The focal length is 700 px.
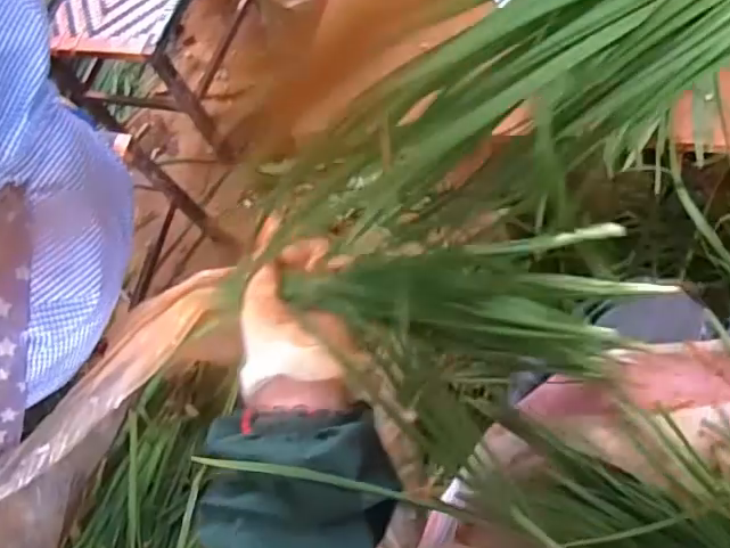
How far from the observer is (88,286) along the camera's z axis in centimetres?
69.0

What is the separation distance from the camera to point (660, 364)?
17.97 inches

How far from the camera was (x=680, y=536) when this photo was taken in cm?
39.5

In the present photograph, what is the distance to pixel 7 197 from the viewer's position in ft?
2.045

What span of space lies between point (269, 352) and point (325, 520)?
10.6 cm

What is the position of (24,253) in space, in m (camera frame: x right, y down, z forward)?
(-0.346, -0.017, 0.644)

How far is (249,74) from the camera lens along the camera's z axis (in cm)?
115.7

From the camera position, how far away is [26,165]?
0.629 metres

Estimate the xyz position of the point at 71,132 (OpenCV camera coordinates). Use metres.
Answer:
(-0.332, -0.148, 0.718)

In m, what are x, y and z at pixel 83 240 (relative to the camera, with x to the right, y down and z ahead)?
(-0.299, -0.032, 0.694)

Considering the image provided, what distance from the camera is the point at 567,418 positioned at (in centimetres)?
46.7

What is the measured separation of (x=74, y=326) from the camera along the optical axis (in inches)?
27.45

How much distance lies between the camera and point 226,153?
111.7 cm
